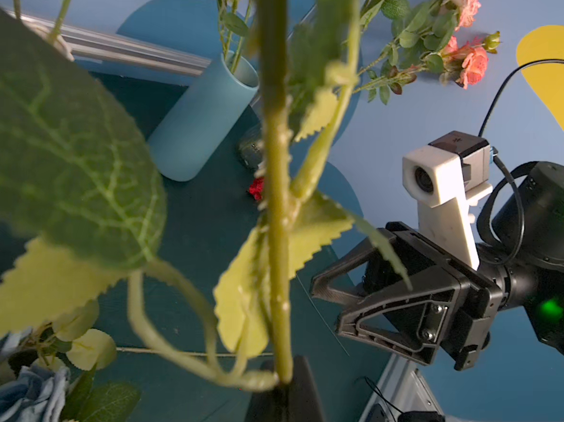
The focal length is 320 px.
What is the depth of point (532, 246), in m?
0.248
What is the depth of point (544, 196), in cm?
24.0
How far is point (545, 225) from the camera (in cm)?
24.1
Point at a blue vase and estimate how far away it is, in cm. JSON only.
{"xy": [206, 112], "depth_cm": 46.4}
